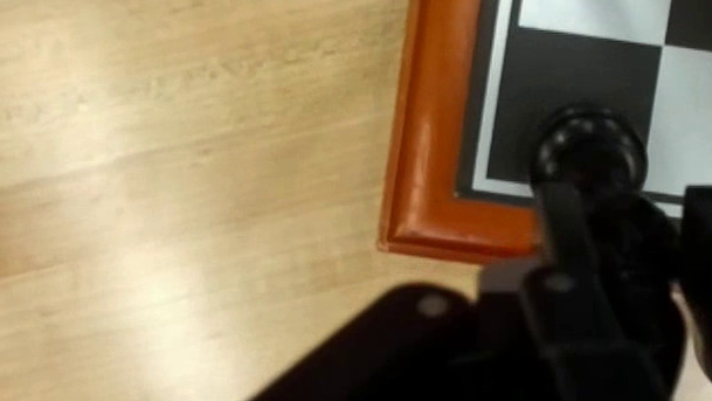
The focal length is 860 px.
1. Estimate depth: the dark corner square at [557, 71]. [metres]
0.226
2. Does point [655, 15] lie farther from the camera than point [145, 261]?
no
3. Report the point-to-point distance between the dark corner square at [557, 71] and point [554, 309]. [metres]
0.122
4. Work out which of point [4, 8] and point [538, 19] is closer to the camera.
point [538, 19]
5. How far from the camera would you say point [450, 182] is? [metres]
0.237
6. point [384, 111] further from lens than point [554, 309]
yes
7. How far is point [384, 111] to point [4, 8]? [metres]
0.114
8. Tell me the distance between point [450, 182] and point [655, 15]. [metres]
0.072
